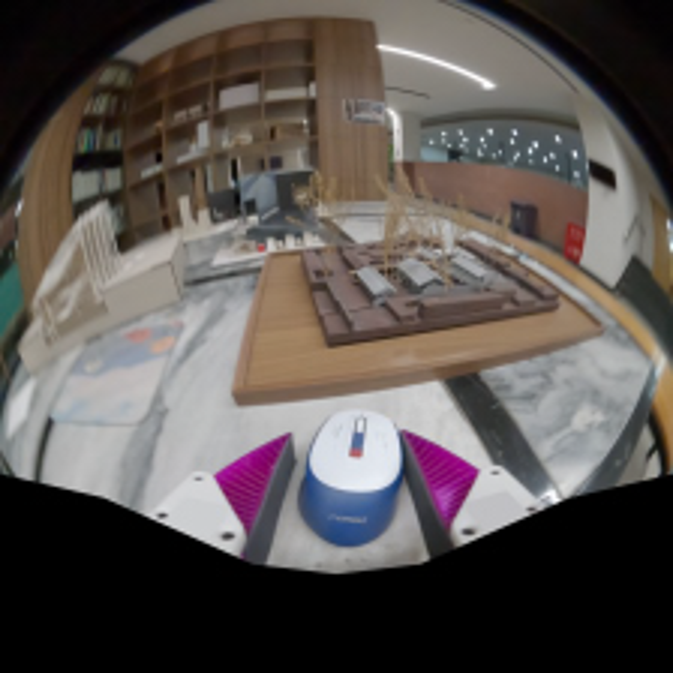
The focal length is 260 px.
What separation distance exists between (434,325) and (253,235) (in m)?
0.521

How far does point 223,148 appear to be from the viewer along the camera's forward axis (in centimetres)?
191.1

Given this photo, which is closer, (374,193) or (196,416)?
(196,416)

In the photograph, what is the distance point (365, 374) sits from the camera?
0.242 m

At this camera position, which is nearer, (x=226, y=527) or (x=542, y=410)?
(x=226, y=527)

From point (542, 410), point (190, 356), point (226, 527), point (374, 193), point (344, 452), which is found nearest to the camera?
point (226, 527)

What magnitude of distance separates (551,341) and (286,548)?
377 millimetres

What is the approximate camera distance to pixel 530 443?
174 millimetres

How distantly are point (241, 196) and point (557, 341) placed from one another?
28.05 inches

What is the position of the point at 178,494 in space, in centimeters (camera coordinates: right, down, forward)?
(-6.6, 6.6, 7.9)

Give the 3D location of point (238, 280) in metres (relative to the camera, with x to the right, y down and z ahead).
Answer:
(-0.198, -0.111, 0.499)

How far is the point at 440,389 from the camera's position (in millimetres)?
245

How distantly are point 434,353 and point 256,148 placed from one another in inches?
120.27

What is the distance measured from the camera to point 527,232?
3.203 m

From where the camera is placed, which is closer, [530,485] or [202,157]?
[530,485]

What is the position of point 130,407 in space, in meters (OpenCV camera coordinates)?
(-0.241, 0.083, 0.225)

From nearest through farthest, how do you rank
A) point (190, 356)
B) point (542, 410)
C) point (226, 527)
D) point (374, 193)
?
1. point (226, 527)
2. point (542, 410)
3. point (190, 356)
4. point (374, 193)

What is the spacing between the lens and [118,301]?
0.364 m

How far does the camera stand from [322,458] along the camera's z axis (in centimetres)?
12.8

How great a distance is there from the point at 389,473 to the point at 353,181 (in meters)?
2.779

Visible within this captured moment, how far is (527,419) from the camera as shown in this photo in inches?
7.76

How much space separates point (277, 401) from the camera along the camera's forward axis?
0.238 metres

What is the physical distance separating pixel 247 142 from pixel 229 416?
113.47 inches
